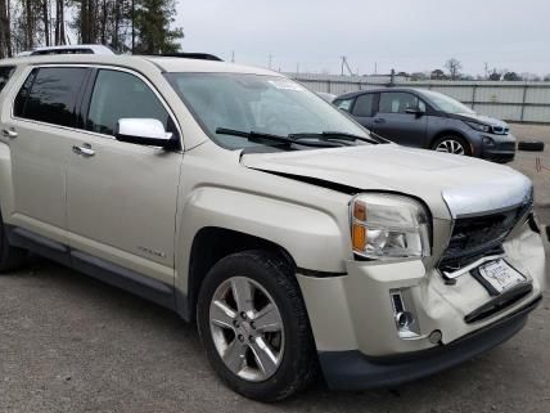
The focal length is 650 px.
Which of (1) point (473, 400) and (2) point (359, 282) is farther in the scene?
(1) point (473, 400)

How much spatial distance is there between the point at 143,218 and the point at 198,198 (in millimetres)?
516

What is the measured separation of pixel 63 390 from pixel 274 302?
1254 mm

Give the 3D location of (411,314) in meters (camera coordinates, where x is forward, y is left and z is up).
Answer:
(2.93, -0.61, -0.49)

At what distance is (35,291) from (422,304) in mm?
3297

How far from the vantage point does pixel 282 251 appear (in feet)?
10.5

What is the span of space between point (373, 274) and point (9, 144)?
3.38 metres

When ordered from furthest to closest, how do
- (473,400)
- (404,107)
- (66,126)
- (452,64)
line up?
(452,64)
(404,107)
(66,126)
(473,400)

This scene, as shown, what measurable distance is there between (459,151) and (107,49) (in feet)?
25.5

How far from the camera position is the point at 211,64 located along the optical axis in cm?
450

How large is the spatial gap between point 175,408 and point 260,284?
2.51 ft

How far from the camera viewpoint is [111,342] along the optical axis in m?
4.08

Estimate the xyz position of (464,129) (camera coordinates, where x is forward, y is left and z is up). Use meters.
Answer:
(12.08, -3.48, 1.42)

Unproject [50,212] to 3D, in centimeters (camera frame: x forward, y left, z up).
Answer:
(459, 160, -5)

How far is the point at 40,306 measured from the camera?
469 centimetres

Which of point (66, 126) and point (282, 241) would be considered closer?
point (282, 241)

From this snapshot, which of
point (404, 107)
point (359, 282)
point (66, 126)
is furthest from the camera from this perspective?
point (404, 107)

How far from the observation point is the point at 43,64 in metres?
5.01

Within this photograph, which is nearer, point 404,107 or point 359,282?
point 359,282

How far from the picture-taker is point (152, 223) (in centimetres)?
380

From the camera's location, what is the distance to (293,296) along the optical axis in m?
3.10

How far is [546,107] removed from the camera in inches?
1297

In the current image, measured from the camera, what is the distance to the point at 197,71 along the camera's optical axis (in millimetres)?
4231
